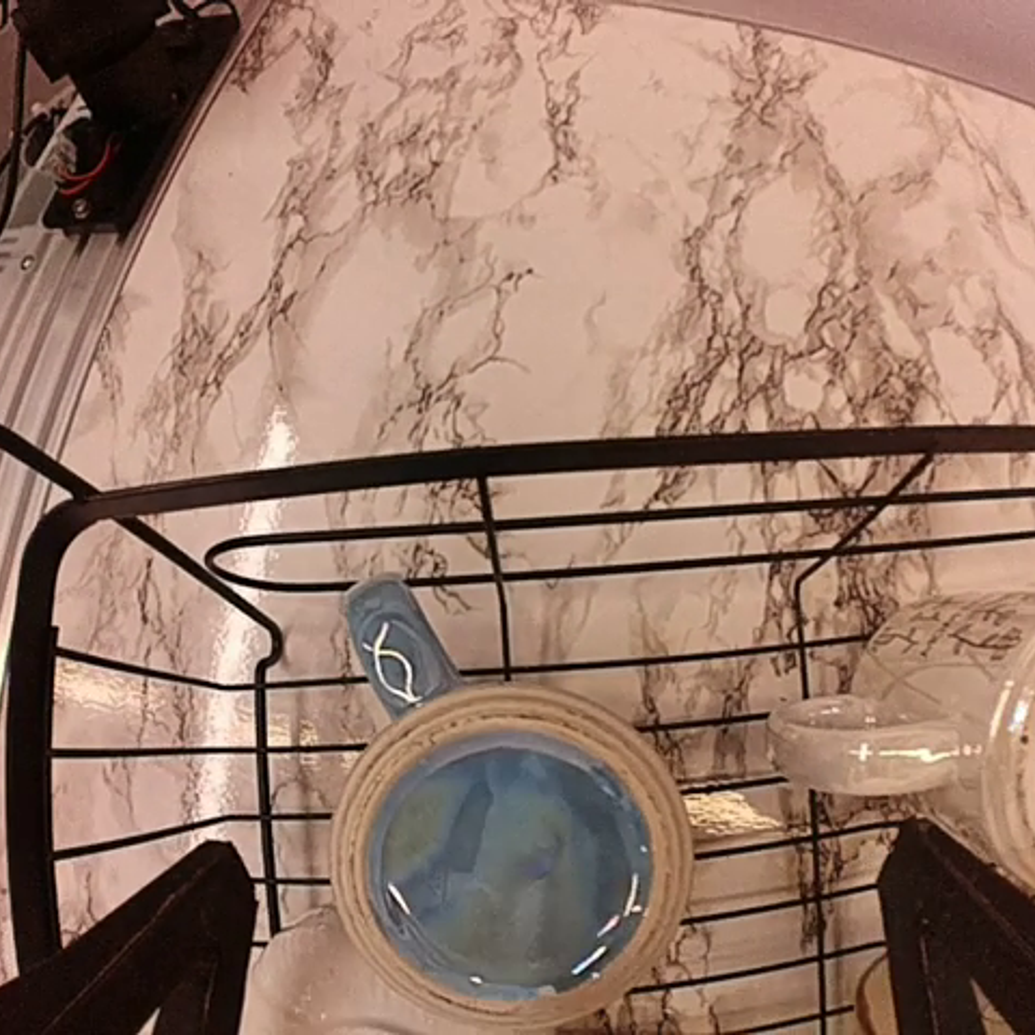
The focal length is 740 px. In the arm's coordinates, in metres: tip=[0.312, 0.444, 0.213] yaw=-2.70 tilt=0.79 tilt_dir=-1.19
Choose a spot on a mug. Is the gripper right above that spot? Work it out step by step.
Mug: pixel (512, 835)
Where the gripper would land: (549, 837)
Error right in the picture ≈ -0.009 m
Error up in the picture ≈ 0.001 m
Picture right, in the arm's axes = (cos(yaw), sin(yaw)) = (cos(-2.70), sin(-2.70)) = (-0.904, -0.427)
Picture up, in the arm's axes = (-sin(yaw), cos(yaw)) = (0.427, -0.904)
Move = error right * picture right + error up * picture up = -0.009 * (-0.904, -0.427) + 0.001 * (0.427, -0.904) = (0.009, 0.003) m
Goal = tip + move = (0.312, 0.444) + (0.009, 0.003) = (0.321, 0.447) m
Length of the move = sqrt(0.009^2 + 0.003^2) = 0.009 m
Lined up (within 0.02 m)? 0.009 < 0.02, so yes
